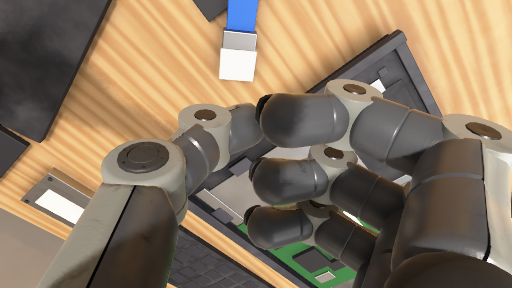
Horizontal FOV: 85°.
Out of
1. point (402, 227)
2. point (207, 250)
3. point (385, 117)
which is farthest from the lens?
point (207, 250)

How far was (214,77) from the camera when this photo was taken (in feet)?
1.668

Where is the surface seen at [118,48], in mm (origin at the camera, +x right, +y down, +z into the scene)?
(-235, -163, 476)

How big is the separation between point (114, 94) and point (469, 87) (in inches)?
26.42

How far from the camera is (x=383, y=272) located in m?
0.080

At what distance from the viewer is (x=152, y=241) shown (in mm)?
78

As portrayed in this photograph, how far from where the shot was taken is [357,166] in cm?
11.5

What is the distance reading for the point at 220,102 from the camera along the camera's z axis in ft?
1.762

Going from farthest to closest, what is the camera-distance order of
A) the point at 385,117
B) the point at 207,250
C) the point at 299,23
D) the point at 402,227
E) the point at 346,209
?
the point at 207,250 → the point at 299,23 → the point at 346,209 → the point at 385,117 → the point at 402,227

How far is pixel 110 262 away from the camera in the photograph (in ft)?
0.222

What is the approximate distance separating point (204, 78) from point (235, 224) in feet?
1.193

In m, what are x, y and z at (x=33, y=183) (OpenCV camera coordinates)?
(-0.516, 0.092, 0.646)

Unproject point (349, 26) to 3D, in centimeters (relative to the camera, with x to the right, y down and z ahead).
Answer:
(15.5, -19.5, 46.2)

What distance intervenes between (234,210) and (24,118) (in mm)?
458

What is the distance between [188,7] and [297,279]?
2.449 ft

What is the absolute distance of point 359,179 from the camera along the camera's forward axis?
0.111m

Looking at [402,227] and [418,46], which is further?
[418,46]

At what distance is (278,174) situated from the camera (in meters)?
0.111

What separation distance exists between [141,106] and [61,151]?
22.1cm

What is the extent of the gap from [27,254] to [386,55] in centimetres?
97.5

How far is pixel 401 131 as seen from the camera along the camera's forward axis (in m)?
0.091

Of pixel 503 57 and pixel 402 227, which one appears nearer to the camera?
pixel 402 227

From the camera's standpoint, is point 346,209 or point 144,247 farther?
point 346,209
